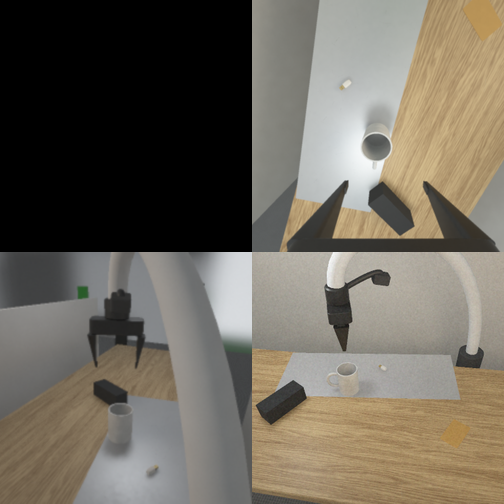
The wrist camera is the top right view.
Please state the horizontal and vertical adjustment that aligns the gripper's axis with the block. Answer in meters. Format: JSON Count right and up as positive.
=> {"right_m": 0.021, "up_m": -0.187}
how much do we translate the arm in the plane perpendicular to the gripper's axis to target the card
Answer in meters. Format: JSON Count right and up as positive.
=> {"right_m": 0.226, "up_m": 0.275}
